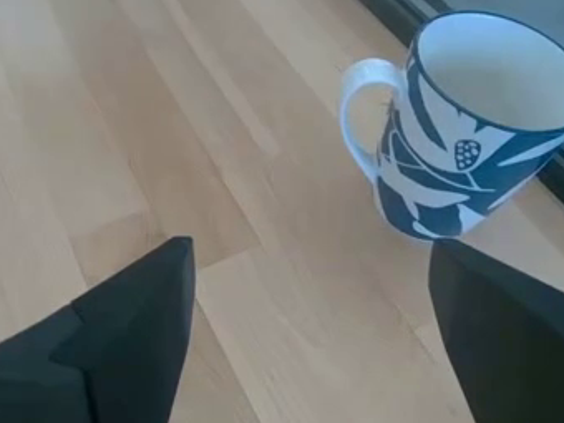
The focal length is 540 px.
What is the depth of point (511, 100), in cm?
29.0
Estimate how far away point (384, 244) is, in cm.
31.6
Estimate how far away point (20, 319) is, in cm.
25.9
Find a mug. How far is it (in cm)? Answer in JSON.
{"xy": [490, 103], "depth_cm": 29.9}
